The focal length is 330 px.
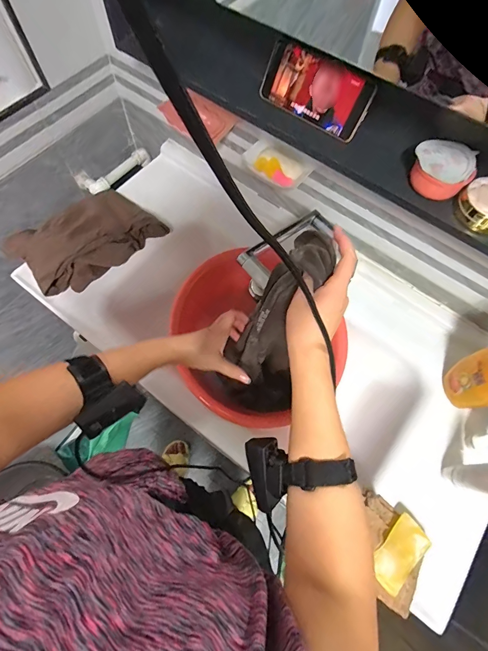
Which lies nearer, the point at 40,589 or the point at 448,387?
the point at 40,589

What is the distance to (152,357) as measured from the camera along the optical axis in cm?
43.7

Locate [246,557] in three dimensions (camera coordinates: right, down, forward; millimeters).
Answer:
(2, 245, 352)

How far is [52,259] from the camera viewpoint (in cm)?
66.1

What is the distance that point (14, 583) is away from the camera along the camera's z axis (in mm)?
214

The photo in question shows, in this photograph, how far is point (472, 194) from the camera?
43.3 cm

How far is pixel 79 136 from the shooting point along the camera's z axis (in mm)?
907

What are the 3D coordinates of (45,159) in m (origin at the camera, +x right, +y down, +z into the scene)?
(-0.502, -0.421, 0.844)

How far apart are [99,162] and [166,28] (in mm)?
449

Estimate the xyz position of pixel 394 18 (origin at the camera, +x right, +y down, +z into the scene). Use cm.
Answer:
(31.1, -63.6, 69.0)

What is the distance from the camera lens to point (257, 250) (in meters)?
0.553

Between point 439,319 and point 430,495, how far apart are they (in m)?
0.346

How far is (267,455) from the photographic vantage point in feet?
1.143

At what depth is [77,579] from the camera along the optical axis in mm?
237

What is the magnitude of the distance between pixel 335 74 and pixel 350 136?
0.082 m

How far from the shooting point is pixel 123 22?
58.4cm

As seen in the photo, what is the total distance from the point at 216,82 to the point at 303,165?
0.219 m

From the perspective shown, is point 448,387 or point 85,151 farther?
point 85,151

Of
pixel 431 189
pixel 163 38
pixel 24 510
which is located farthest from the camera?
pixel 163 38

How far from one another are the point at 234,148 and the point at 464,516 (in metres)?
0.835

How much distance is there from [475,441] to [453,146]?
48.7cm

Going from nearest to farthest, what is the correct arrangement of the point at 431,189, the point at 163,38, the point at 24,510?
the point at 24,510 < the point at 431,189 < the point at 163,38

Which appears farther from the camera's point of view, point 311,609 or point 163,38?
point 163,38
